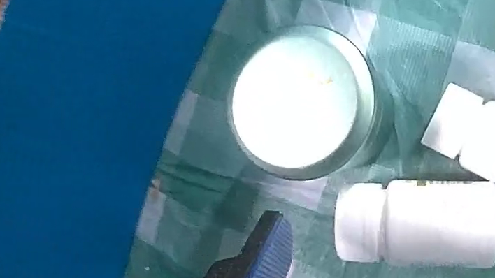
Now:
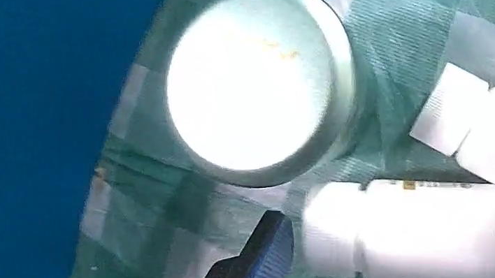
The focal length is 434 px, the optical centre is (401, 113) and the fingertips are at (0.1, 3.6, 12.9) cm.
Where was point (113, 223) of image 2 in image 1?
[166, 227]
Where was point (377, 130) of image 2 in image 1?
[395, 140]
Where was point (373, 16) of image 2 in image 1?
[389, 47]
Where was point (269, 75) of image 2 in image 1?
[314, 96]
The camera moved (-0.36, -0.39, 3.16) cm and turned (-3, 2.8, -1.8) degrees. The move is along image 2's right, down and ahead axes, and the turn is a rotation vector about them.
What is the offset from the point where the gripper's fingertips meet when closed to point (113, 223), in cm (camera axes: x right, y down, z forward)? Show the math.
In image 1: (166, 227)
Lens distortion: too large to triangulate
Estimated depth ≈ 14.7 cm
Right of the camera ≈ -12.0 cm
Down from the camera ≈ 4.6 cm
Offset = (right, down, depth) − fingertips = (-12.0, 4.6, 14.7) − (0.1, 3.6, 12.9) = (-12.1, 1.0, 1.8) cm
If I closed now, would that point be between the fingertips? no
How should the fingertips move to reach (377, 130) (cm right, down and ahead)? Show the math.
In image 1: (395, 140)
Lens distortion: small
Corrected for the turn = (395, 140) rotated by (3, -2.8, 1.8) degrees = (373, 117)
Shift in y = 117 − 130 = -13 px
Pixels from centre = 117 − 113 = 4 px
Depth = (focal length × move down − pixels from centre × move ahead) / shift = (434 × (-0.39) − 4 × 3.16) / (-13) = (-169.26 − 12.64) / (-13) = -181.9 / (-13) = 14.0 cm
Right of the camera = (x − centre x) × depth / focal length = (377 − 401) × 14.0 / 434 = -0.8 cm
Down from the camera = (y − centre y) × depth / focal length = (130 − 113) × 14.0 / 434 = 0.5 cm
Offset = (right, down, depth) − fingertips = (-0.8, 0.5, 14.0) − (0.1, 3.6, 12.9) = (-0.9, -3.1, 1.1) cm
If I closed now, would that point be between the fingertips? no
